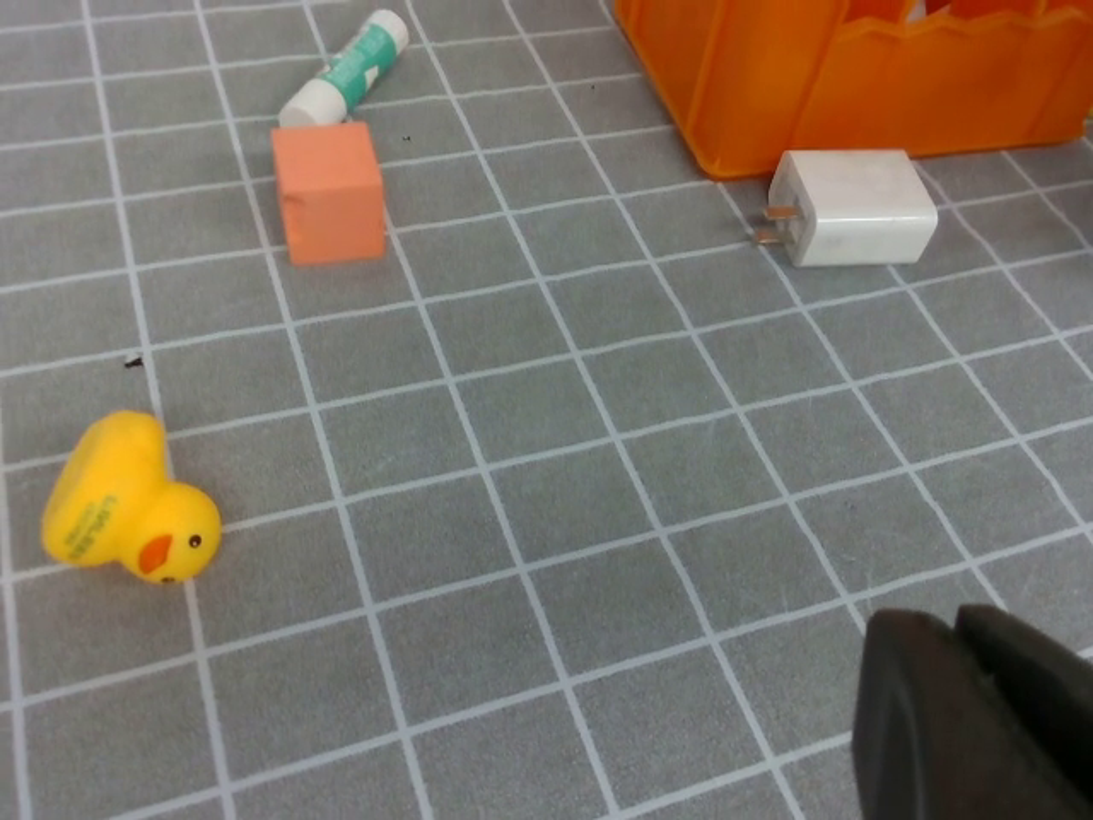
[request] Judging by depth from the camera, is the white adapter closer or farther than the yellow duck?
[reply] farther
[request] Hey, quick question: would the white adapter be narrow enough for the gripper if the fingers open to 0.1 m? Answer yes or no.
[reply] yes
[request] Regarding the picture, is the yellow duck down or up from the orange cube at column 328, row 169?
[reply] down
[request] Someone wants to drag the orange cube at column 328, row 169 to the yellow duck. Do they drag it right or left in the picture?
[reply] left
[request] In image coordinates, must the white adapter move up or down to reach the yellow duck?
[reply] down
